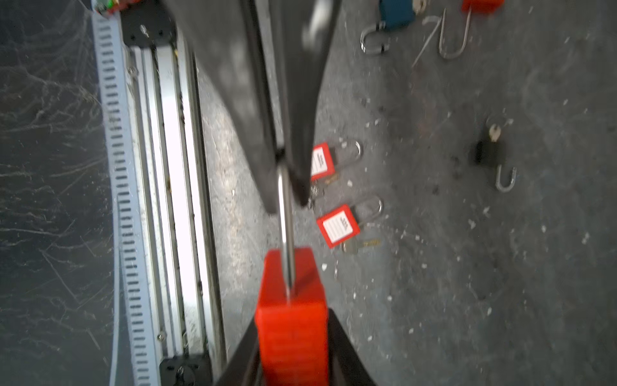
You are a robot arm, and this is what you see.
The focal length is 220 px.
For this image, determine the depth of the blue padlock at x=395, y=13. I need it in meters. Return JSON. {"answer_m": 0.272}
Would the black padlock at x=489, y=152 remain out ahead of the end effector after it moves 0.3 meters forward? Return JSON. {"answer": false}
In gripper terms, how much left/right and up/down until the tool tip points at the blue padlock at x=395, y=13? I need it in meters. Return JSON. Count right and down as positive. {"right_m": 0.131, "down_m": -0.154}
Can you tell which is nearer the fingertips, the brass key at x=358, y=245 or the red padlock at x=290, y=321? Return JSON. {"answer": "red padlock"}
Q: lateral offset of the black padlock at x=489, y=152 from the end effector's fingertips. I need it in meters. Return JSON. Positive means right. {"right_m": 0.248}
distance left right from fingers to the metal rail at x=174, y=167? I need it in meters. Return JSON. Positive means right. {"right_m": -0.167}
